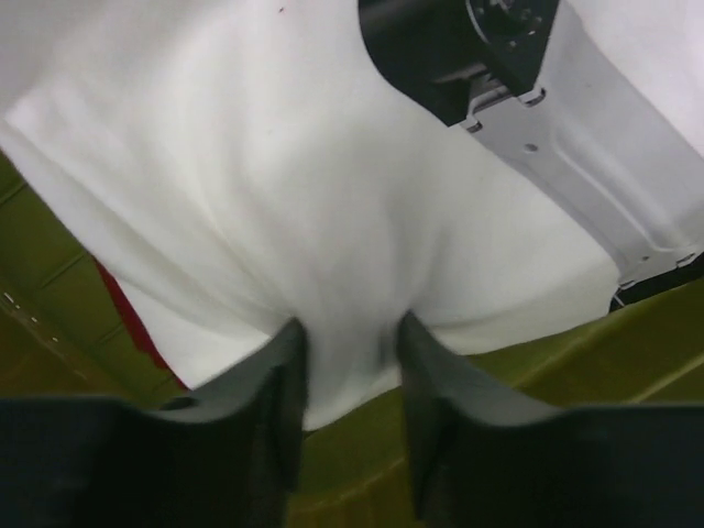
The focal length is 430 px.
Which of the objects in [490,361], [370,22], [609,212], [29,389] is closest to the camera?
[370,22]

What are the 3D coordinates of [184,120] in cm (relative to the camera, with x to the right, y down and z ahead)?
(-4.8, -4.0, 11.9)

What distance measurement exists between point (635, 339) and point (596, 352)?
1.7cm

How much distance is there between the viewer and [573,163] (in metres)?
0.127

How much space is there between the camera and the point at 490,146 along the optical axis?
0.127 m

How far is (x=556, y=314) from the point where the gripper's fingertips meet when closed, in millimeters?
71

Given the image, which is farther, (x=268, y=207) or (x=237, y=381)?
(x=268, y=207)

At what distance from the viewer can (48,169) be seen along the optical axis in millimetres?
120

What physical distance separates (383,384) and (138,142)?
0.355ft

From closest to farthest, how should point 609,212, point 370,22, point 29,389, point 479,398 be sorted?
point 479,398 < point 370,22 < point 609,212 < point 29,389

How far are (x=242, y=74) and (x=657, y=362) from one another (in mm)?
193

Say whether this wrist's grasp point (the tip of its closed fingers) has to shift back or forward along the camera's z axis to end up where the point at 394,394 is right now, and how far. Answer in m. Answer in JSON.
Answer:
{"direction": "forward", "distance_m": 0.064}

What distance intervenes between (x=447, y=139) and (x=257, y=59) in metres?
0.057

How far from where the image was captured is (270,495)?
0.080 m

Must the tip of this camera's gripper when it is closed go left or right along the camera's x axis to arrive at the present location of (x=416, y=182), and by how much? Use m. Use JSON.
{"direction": "right", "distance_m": 0.019}

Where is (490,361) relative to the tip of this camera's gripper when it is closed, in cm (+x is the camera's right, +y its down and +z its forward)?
(6.5, 2.8, 5.9)

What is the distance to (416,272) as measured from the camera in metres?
0.136

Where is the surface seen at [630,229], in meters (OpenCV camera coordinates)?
(0.087, -0.012, 0.136)

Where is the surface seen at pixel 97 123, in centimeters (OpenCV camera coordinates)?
(-7.2, -3.9, 11.8)

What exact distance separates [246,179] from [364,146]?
0.113ft

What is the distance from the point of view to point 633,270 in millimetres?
145

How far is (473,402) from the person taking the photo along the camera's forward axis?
73 millimetres

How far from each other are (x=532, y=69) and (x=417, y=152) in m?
0.038

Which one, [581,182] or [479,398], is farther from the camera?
[581,182]

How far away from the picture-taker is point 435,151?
4.96 inches

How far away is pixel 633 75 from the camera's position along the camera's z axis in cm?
12.3
